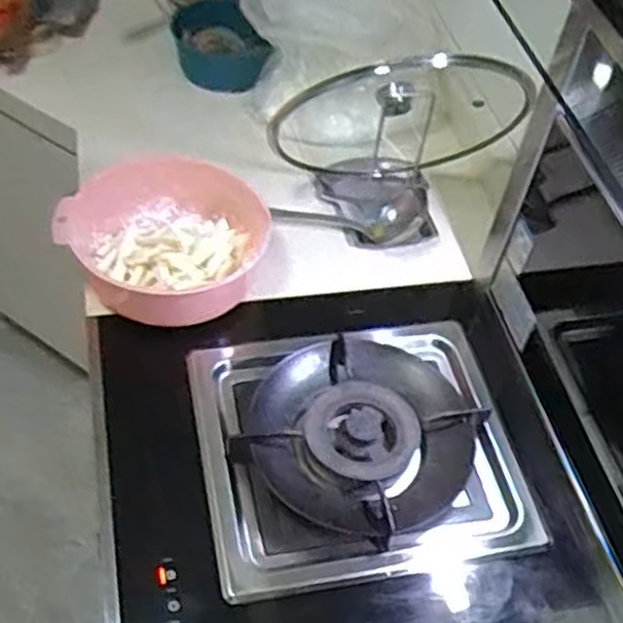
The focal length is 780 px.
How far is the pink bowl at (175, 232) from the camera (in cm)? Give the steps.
Opposite edges: (51, 231), (270, 231)
True size ≈ 27.0 cm
Size in the image = 270 − 51 = 219 px
Depth = focal length × true size / size in the image = 780 × 27.0 / 219 = 96.2 cm
